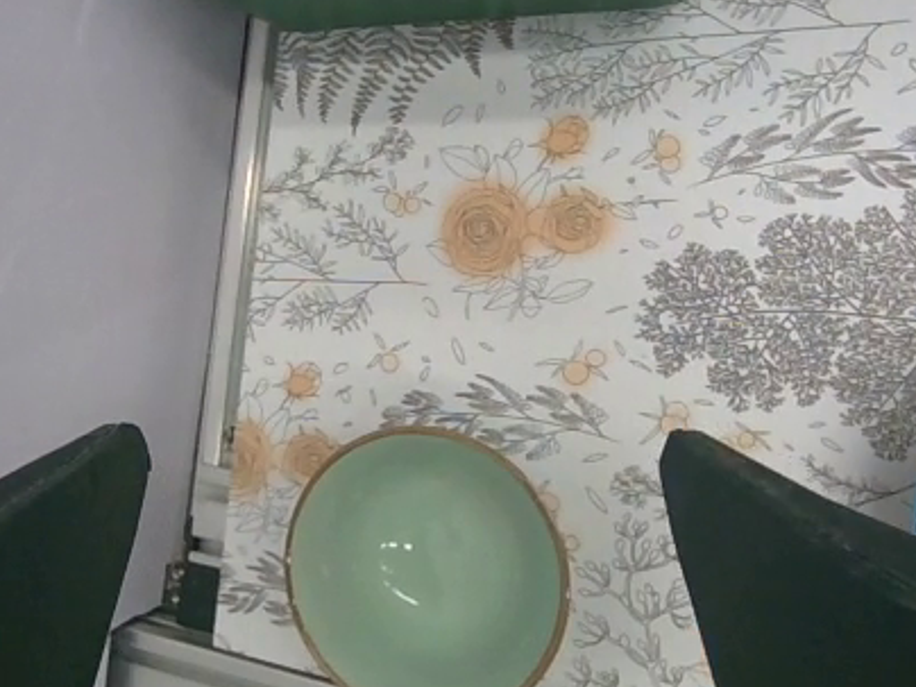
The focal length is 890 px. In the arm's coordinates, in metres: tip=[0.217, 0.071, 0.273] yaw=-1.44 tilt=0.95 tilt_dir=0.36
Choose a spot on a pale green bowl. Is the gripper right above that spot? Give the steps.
Pale green bowl: at (429, 572)
Spot straight below the gripper: (594, 394)
Error right in the image ~ -0.069 m
Error up in the image ~ -0.079 m
Image right, in the arm's axes = (cos(yaw), sin(yaw)) = (cos(-1.44), sin(-1.44)) = (0.130, -0.991)
Image up, in the arm's axes = (-sin(yaw), cos(yaw)) = (0.991, 0.130)
Move = error right * image right + error up * image up = -0.069 * (0.130, -0.991) + (-0.079) * (0.991, 0.130) = (-0.087, 0.058) m
Goal = tip + move = (0.217, 0.071) + (-0.087, 0.058) = (0.130, 0.129) m
Length of the move = sqrt((-0.087)**2 + 0.058**2) = 0.105 m
Lined up (within 0.02 m)? 0.105 >= 0.02, so no
